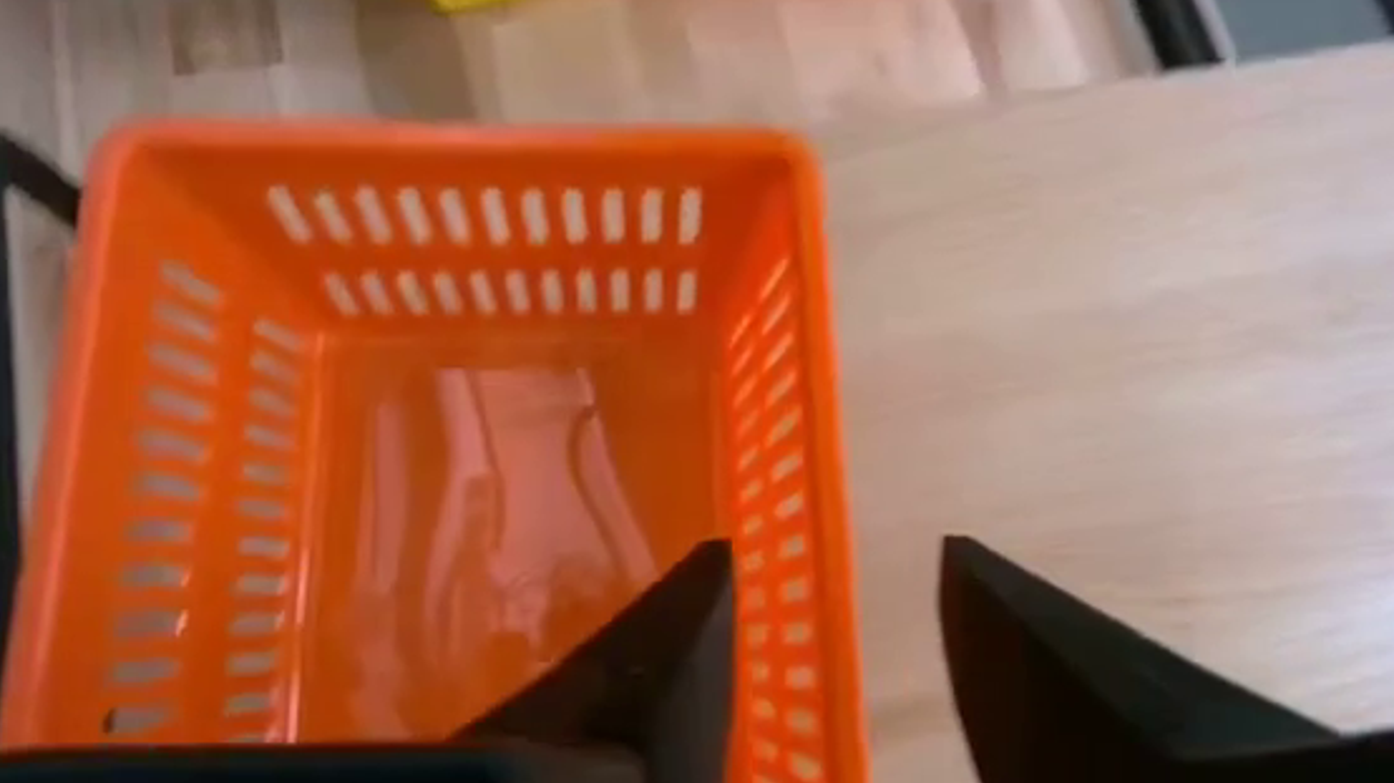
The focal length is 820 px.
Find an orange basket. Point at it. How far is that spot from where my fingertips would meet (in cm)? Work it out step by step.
Where the fingertips would meet: pixel (852, 574), depth ≈ 10.9 cm
Orange basket: pixel (446, 381), depth ≈ 16.5 cm
Ahead = object depth - fingertip depth = 16.5 - 10.9 = 5.6 cm
Right of the fingertips ≈ -7.7 cm
Down from the fingertips ≈ -2.9 cm
Total distance = √(ahead² + right² + down²) = √(5.6² + (-7.7)² + (-2.9)²) = 10.0 cm
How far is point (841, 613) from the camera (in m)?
0.106
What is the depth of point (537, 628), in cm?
15.9
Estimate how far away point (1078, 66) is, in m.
0.394
